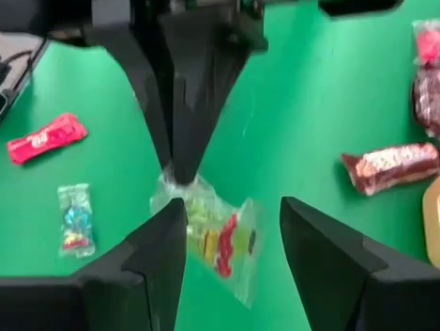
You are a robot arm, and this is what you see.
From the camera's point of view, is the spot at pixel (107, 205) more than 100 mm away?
yes
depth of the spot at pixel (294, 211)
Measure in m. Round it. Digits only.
0.09
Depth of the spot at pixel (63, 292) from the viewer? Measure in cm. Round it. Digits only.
3
